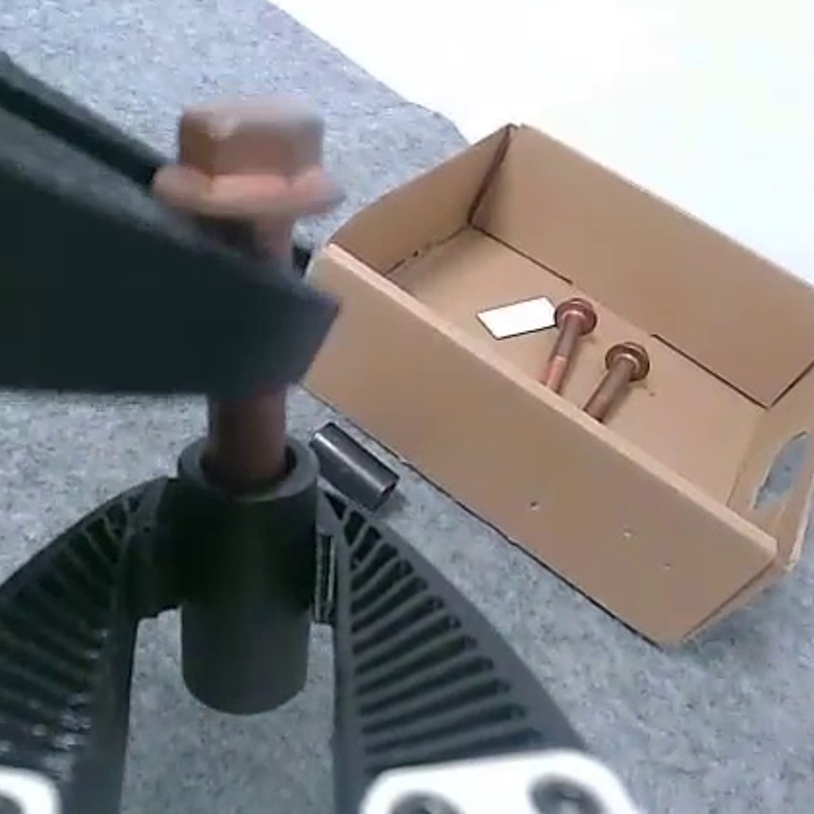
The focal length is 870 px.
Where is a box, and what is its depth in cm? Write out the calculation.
Location: (639, 505)
Endpoints: (358, 213), (809, 513)
Apparent span = √((809 - 358)² + (513 - 213)²) = 542 px
True span ≈ 19.8 cm
Depth = focal length × true span / apparent span = 870 × 19.8 / 542 = 31.8 cm
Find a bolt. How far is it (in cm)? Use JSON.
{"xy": [627, 360], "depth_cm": 41.4}
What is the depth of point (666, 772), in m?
0.289
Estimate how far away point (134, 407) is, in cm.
33.5
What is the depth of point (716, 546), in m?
0.285
